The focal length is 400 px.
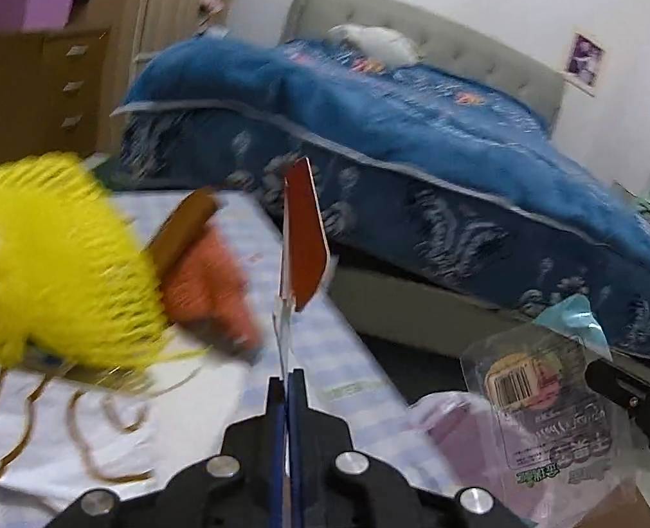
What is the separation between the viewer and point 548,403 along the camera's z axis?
19.8cm

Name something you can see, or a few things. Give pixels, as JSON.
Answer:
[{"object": "clear plastic package", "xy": [542, 393]}, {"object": "large yellow foam net", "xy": [40, 271]}]

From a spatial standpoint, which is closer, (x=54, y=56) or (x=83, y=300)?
(x=83, y=300)

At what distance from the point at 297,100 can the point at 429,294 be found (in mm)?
452

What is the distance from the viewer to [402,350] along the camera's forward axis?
105.0 cm

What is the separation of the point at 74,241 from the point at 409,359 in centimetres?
94.8

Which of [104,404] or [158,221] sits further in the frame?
[158,221]

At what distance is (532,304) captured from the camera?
0.743m

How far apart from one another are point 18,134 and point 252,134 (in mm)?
1160

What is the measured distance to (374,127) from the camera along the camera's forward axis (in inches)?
23.99

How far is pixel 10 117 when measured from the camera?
1.060m

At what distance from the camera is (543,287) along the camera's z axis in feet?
2.354

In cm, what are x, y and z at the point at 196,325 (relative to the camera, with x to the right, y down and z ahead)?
(-10.2, 4.9, 30.1)

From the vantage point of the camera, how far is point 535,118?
218.9cm

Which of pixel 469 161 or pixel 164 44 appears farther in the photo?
pixel 164 44

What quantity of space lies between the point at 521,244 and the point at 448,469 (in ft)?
1.673

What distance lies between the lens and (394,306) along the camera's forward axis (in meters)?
0.804

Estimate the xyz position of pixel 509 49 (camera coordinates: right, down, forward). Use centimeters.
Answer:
(128.9, -146.9, 221.4)
